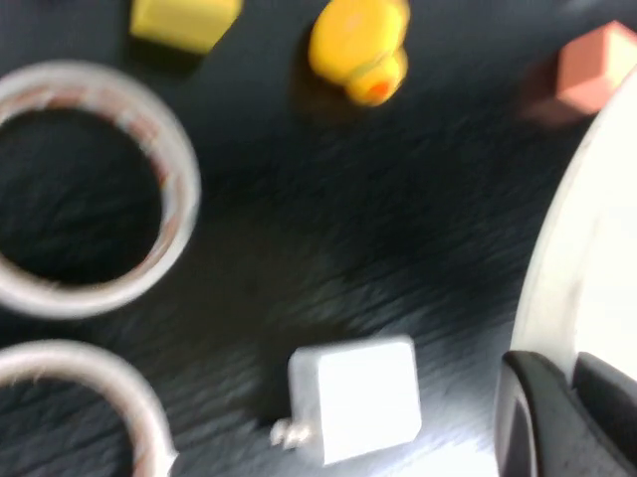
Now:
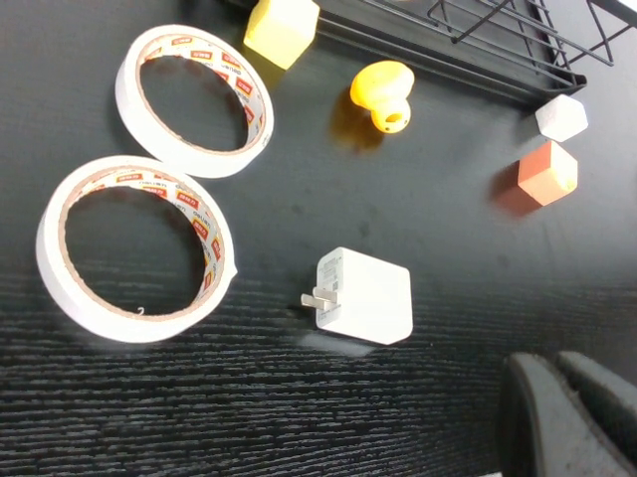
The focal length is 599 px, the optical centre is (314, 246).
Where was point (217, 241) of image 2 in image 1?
[141, 418]
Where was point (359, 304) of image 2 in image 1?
[345, 432]
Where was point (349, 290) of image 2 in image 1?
[330, 419]
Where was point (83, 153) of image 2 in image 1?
out of view
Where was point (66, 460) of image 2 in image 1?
out of view
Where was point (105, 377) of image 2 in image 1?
out of view
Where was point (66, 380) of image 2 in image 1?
out of view
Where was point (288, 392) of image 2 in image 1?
out of view
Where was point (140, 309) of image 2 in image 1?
out of view
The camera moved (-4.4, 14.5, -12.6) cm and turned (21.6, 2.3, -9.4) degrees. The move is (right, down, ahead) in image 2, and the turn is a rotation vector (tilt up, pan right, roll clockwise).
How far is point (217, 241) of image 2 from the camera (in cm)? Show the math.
Same point in image 1: (141, 418)
Lens distortion: small
Without the rotation = (141, 418) rotated by (-21.6, -2.3, 9.4) degrees = (24, 668)
Parallax in y = 668 - 241 = 427 px
Pixels from centre = 668 - 246 = 422 px
Depth = (focal length · move down - pixels from centre · move ahead) / parallax = (599 · 14.5 - 422 · (-12.6)) / 427 = (8685.5 - (-5317.2)) / 427 = 14002.7 / 427 = 32.8 cm
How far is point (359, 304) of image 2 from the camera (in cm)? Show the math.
Same point in image 1: (345, 432)
Lens distortion: small
Without the rotation = (345, 432) rotated by (-21.6, -2.3, 9.4) degrees = (266, 729)
Parallax in y = 729 - 304 = 425 px
Pixels from centre = 729 - 246 = 483 px
Depth = (focal length · move down - pixels from centre · move ahead) / parallax = (599 · 14.5 - 483 · (-12.6)) / 425 = (8685.5 - (-6085.8)) / 425 = 14771.3 / 425 = 34.8 cm
